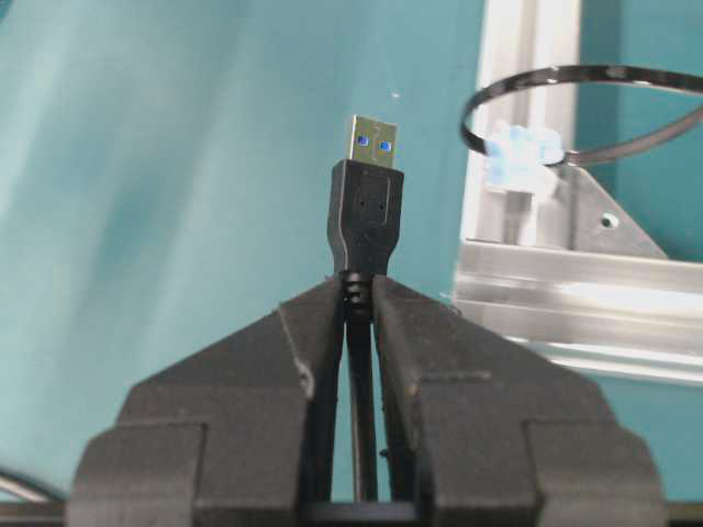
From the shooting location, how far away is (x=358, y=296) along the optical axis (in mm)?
157

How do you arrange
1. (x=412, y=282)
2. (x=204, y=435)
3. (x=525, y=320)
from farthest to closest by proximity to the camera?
1. (x=412, y=282)
2. (x=525, y=320)
3. (x=204, y=435)

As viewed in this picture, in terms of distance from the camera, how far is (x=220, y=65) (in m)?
0.268

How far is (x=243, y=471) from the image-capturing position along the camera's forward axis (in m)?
0.067

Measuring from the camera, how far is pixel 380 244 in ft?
0.535

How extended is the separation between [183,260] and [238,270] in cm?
1.9

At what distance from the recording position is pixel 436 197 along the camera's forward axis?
9.49 inches

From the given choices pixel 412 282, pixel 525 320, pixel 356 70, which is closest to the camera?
pixel 525 320

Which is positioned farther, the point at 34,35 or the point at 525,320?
the point at 34,35

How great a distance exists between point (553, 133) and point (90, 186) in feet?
0.519

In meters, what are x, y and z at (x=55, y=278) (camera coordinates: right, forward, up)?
(-0.099, 0.242, -0.002)

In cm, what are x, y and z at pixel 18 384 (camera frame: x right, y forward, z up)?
(-10.6, 23.0, -3.6)

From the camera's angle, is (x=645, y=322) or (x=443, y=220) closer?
(x=645, y=322)

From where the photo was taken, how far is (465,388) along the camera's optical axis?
80 millimetres

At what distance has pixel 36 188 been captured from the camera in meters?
0.255

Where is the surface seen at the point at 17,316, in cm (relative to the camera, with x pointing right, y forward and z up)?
(-11.0, 23.8, -1.5)

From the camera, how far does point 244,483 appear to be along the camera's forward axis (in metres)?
0.066

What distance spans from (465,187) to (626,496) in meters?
0.183

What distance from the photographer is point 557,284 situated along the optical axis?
7.82 inches

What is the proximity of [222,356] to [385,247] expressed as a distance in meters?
0.077

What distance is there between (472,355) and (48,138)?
219 millimetres
